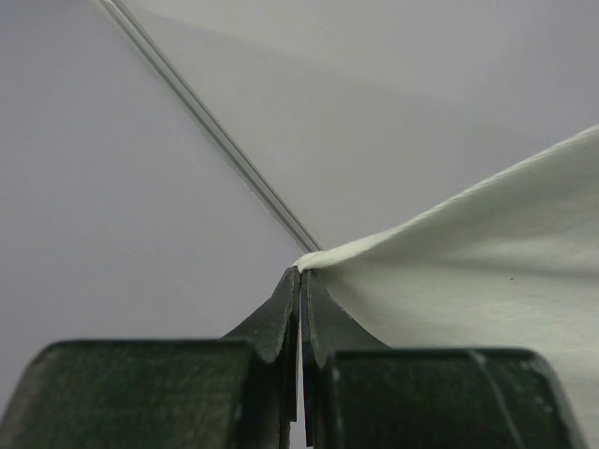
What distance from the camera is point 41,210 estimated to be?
0.478 m

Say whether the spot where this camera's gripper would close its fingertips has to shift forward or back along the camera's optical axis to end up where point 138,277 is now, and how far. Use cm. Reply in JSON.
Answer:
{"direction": "forward", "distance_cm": 37.8}

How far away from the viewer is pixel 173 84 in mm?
682

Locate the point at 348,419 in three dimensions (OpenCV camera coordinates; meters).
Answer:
(0.004, 0.016, 0.031)

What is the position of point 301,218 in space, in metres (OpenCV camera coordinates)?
(-0.007, -0.018, 0.843)

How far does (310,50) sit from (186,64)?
0.776 ft

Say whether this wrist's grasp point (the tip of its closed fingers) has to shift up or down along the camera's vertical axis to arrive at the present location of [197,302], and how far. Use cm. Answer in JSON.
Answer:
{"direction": "down", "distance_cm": 9.7}

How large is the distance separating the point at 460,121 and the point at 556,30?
0.196 metres

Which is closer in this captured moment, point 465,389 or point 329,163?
point 465,389

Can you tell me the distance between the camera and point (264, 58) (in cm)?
67.0

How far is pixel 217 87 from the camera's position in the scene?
0.707 metres

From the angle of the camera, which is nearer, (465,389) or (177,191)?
(465,389)

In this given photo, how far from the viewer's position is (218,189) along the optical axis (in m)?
0.689

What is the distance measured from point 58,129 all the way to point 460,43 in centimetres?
65.4

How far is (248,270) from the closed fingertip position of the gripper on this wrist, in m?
0.515

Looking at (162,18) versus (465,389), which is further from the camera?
(162,18)

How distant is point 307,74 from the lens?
676 millimetres

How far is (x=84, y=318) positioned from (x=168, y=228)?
170mm

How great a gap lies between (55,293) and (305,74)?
53.2 cm

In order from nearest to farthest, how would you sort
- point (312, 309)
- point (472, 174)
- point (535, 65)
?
point (312, 309) < point (535, 65) < point (472, 174)

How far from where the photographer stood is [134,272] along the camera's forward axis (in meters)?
0.527

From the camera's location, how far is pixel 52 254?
0.475 metres

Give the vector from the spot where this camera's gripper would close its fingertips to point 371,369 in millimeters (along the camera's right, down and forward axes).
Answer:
(8, -6, -117)

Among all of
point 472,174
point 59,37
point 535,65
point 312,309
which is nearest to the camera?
point 312,309

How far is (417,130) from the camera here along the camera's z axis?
27.91 inches

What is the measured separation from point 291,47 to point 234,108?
0.161 metres

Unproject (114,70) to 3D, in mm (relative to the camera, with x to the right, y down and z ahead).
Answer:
(-320, -262, 611)
